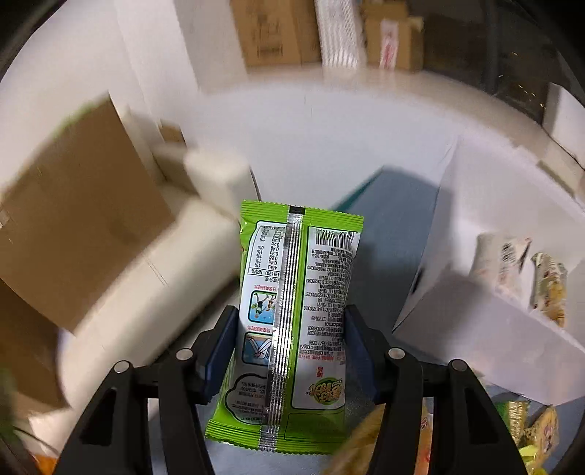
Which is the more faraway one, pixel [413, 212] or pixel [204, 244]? Pixel [204, 244] is the more distant one.
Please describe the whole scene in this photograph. Black gripper fingers at the bottom of the view are positioned around a green package with a central silvery strip and printed text and pictures. Behind it is a grey-blue surface with white partitions or containers, and a white box on the right holds patterned items. Further colourful packages are visible in the lower right, and brown, box-like objects appear on the left and in the background.
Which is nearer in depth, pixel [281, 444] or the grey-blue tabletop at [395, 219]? The closer one is pixel [281, 444].
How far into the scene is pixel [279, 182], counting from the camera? Close to 58 cm.
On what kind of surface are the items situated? A grey-blue surface.
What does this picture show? The picture shows a black gripper at a green printed package, with white containers and other packaged items around it.
